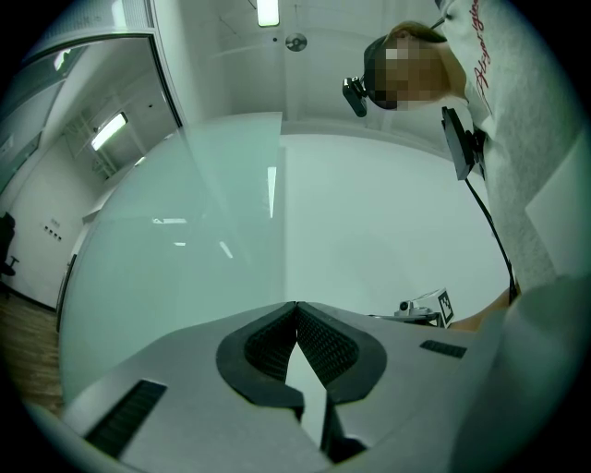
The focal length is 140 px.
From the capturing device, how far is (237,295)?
48.2 cm

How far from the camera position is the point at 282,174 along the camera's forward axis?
83.8 cm

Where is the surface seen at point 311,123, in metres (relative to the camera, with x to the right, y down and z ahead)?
(0.258, -1.700, 1.784)

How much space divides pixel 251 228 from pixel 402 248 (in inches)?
29.08

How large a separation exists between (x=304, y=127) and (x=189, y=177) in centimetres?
179.8

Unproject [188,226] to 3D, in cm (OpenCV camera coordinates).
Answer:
(-55.2, -4.2, 62.6)

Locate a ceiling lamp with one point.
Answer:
(269, 10)

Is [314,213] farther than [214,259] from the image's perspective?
Yes

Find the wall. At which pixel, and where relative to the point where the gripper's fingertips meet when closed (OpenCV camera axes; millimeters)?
[389, 213], offset (521, -171, 580)

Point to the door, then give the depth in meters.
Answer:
(175, 248), 0.566 meters

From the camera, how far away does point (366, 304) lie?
1.557 ft

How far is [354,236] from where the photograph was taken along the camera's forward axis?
619 mm

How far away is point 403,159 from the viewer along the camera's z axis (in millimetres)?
1006

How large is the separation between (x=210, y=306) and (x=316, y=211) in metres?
0.628

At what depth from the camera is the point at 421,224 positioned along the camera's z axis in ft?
2.157

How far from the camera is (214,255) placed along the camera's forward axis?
1.839 ft

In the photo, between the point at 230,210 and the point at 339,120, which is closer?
the point at 230,210

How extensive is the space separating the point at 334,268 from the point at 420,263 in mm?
465

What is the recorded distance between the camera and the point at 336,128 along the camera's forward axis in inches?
68.96

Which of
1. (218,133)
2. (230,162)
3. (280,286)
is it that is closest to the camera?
(280,286)
